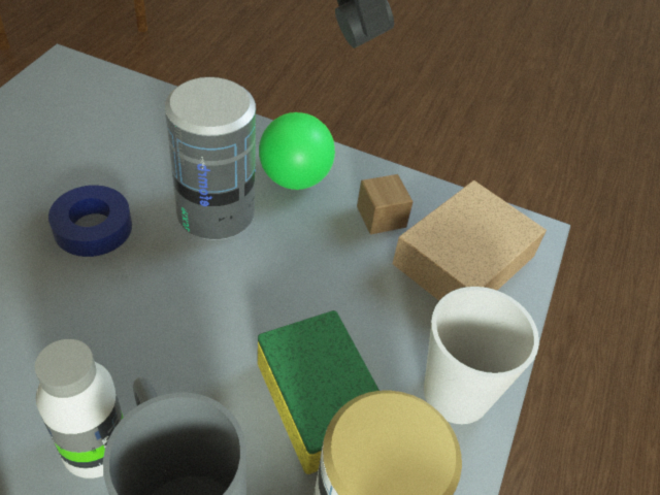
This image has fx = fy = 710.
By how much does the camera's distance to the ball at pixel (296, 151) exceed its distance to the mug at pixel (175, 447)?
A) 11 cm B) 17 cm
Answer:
B
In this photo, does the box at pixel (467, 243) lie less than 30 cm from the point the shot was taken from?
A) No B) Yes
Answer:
A
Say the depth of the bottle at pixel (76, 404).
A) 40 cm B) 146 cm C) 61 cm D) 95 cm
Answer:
A
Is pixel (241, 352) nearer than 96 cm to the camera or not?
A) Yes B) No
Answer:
A
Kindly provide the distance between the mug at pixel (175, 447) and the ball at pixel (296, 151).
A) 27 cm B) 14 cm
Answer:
A
